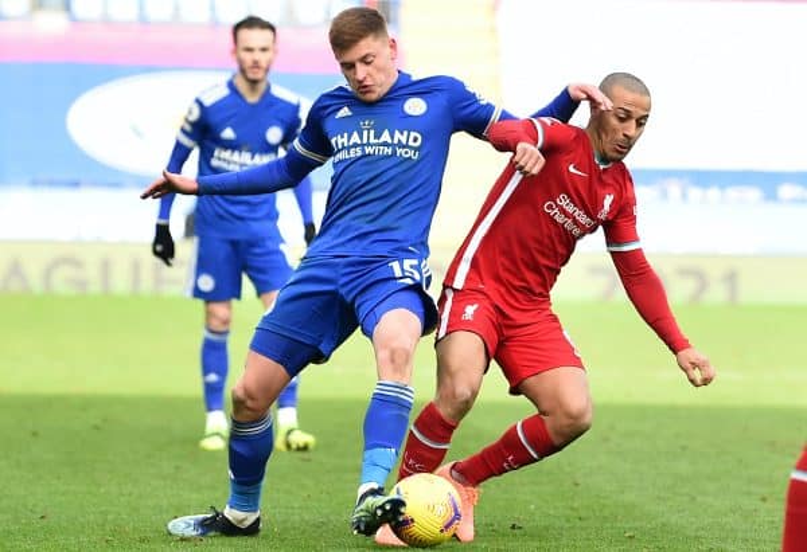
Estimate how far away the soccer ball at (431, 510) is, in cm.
1201.6
